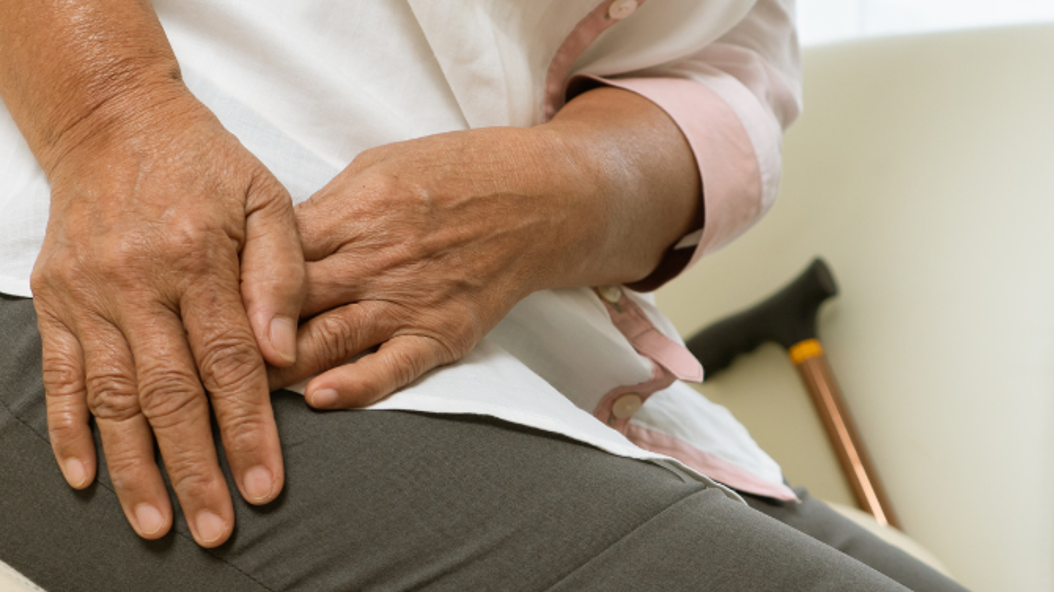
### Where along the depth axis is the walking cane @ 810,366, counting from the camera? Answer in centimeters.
74.8

